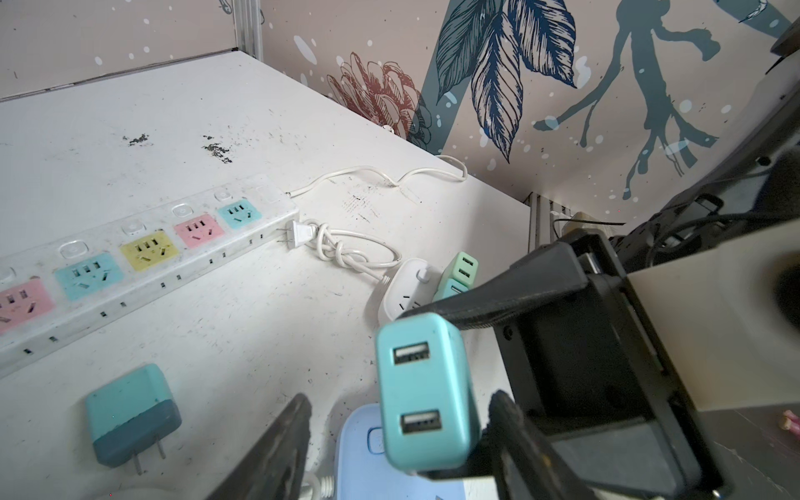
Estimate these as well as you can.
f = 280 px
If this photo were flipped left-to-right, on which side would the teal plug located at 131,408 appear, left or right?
Right.
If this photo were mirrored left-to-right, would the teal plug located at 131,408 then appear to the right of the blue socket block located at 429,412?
Yes.
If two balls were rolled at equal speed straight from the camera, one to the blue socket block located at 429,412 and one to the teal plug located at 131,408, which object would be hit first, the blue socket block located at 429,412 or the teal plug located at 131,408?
The blue socket block.
